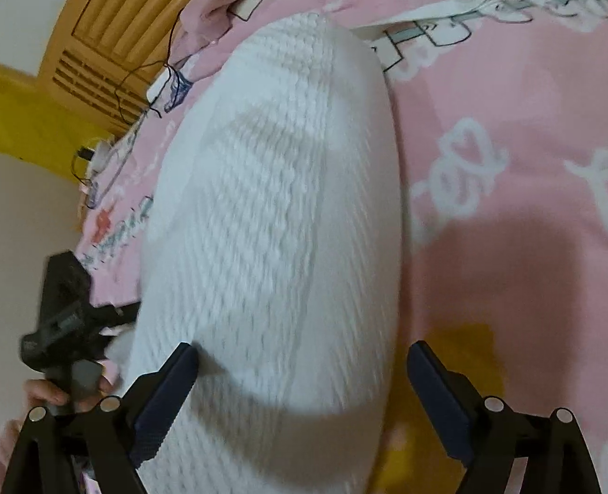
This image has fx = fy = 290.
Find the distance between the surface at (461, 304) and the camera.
Around 5 inches
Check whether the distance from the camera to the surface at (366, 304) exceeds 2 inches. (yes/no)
Yes
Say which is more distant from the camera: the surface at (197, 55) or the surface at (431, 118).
The surface at (197, 55)
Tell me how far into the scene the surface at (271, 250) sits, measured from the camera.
Around 4 inches
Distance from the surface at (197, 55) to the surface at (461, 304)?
Around 22 inches
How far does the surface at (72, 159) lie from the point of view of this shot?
Around 40 inches
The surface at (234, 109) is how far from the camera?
Around 6 inches
